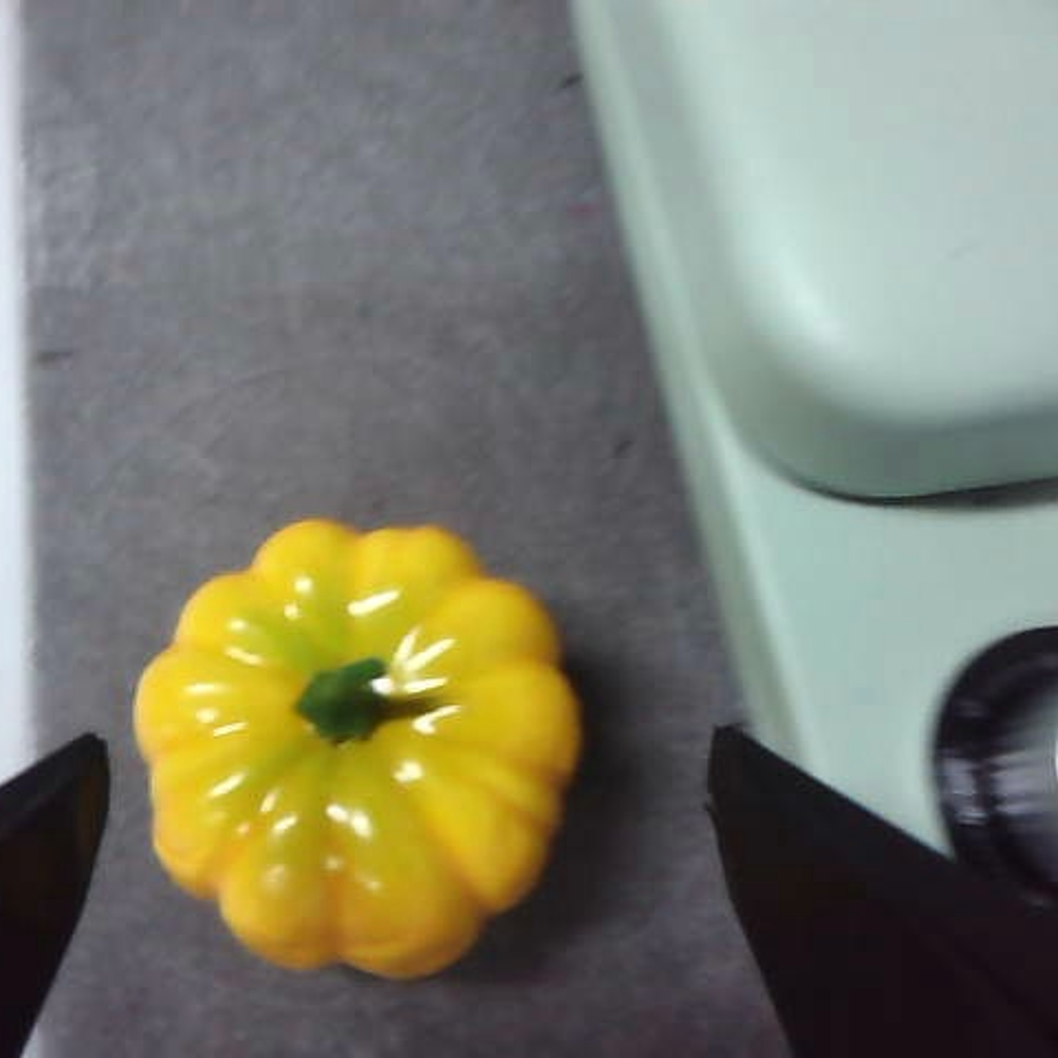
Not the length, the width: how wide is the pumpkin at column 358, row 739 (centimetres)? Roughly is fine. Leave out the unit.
8
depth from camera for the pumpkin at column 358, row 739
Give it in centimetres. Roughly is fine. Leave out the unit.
16
